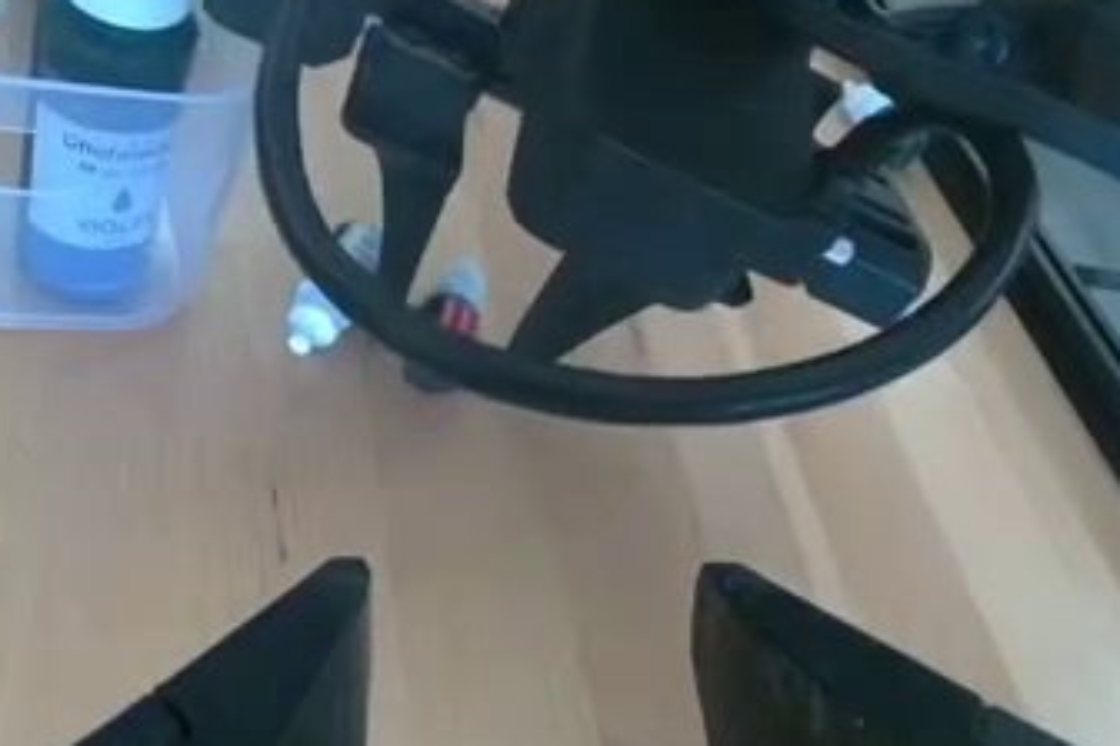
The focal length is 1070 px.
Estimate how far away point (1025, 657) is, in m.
0.319
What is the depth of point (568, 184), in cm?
18.1
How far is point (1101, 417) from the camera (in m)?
0.403
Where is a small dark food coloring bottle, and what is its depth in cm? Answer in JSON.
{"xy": [115, 14], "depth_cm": 21.9}
